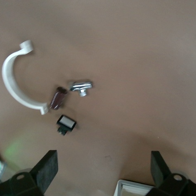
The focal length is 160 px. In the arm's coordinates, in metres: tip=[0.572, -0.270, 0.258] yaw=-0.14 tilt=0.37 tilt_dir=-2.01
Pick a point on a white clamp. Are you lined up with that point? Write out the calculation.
White clamp: at (8, 77)
Spot straight below the gripper: (121, 79)
Error right in the image ≈ -0.304 m
Error up in the image ≈ 0.005 m
Image right, in the arm's axes = (cos(yaw), sin(yaw)) = (cos(-0.14), sin(-0.14)) = (0.990, -0.140)
Image up, in the arm's axes = (-sin(yaw), cos(yaw)) = (0.140, 0.990)
Move = error right × image right + error up × image up = -0.304 × (0.990, -0.140) + 0.005 × (0.140, 0.990) = (-0.300, 0.048) m
Target = tip + move = (0.572, -0.270) + (-0.300, 0.048) = (0.272, -0.222) m
Length of the move = √((-0.300)² + 0.048²) = 0.304 m
Lined up (within 0.02 m)? 0.304 ≥ 0.02, so no
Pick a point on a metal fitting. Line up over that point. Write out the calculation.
Metal fitting: at (81, 86)
Spot straight below the gripper: (121, 79)
Error right in the image ≈ -0.099 m
Error up in the image ≈ -0.015 m
Image right, in the arm's axes = (cos(yaw), sin(yaw)) = (cos(-0.14), sin(-0.14)) = (0.990, -0.140)
Image up, in the arm's axes = (-sin(yaw), cos(yaw)) = (0.140, 0.990)
Move = error right × image right + error up × image up = -0.099 × (0.990, -0.140) + (-0.015) × (0.140, 0.990) = (-0.100, -0.001) m
Target = tip + move = (0.572, -0.270) + (-0.100, -0.001) = (0.472, -0.271) m
Length of the move = √((-0.100)² + (-0.001)²) = 0.100 m
Already lined up (within 0.02 m)? 0.100 ≥ 0.02, so no
